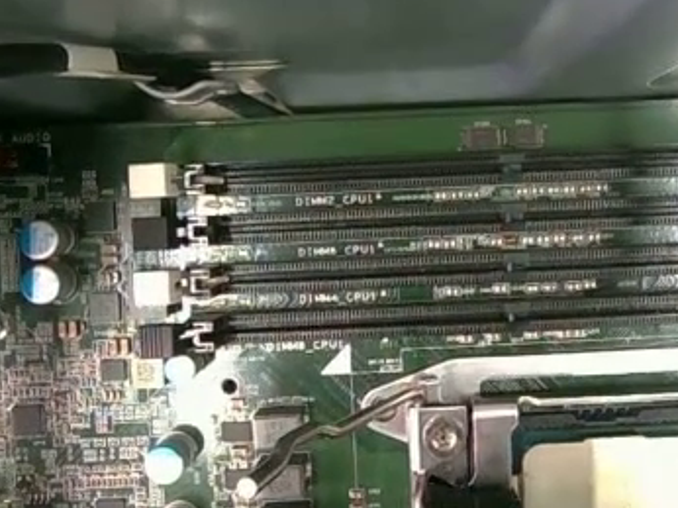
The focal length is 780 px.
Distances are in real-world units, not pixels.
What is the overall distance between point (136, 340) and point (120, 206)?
0.028 m

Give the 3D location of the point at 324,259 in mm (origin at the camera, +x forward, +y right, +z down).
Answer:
(165, -3, 1)

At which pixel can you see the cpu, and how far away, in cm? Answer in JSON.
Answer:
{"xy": [616, 499], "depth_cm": 15.6}

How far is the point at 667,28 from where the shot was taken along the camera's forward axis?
104 millimetres

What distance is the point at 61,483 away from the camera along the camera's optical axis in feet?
0.573

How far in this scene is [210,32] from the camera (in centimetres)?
11.8

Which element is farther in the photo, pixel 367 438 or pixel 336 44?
pixel 367 438

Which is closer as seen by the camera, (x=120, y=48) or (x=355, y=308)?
(x=120, y=48)

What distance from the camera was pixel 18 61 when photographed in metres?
0.114

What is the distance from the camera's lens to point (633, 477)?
15.5 centimetres

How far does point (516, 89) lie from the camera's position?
0.515ft

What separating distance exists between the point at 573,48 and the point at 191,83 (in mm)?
68

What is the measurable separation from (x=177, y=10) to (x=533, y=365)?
10.2cm

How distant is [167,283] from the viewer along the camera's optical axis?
150mm

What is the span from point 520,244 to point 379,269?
3.0 cm

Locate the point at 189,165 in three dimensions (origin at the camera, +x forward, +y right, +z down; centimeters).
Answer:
(15.4, -2.9, -1.7)

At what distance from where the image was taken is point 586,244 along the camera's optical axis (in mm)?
160
